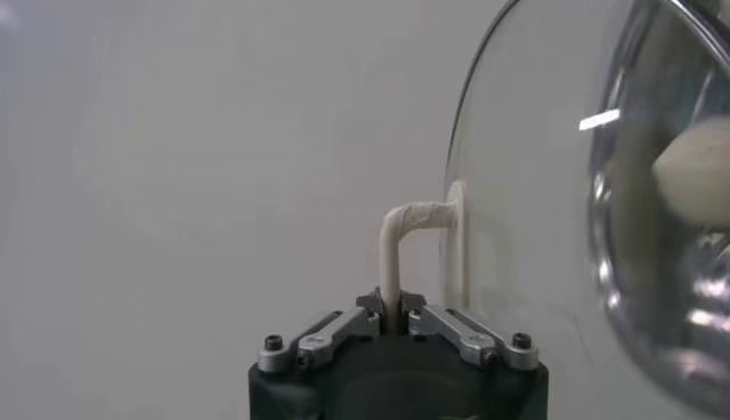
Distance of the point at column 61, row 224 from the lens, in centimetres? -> 57.8 centimetres
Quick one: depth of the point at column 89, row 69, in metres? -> 0.597 metres
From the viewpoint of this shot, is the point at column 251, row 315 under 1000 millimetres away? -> yes
